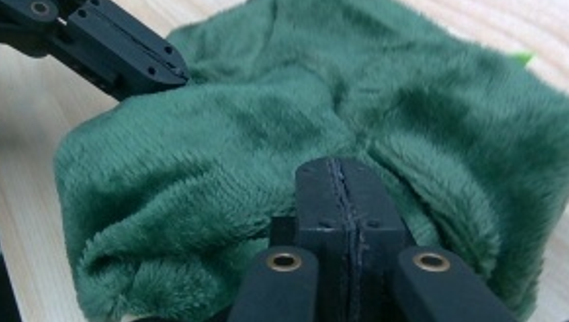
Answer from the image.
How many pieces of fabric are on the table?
Just one.
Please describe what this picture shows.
A crumpled, fuzzy dark green cloth lies on a light wooden surface, with one black gripper at the bottom of the view and another black gripper touching the cloth at the upper left.
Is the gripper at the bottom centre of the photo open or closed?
The gripper is closed, with its two black fingers pressed together.
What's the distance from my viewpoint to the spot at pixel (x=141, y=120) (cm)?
11.2
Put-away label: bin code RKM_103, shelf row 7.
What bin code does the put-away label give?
The bin code is RKM_103.
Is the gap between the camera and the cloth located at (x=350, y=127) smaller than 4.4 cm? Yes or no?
no
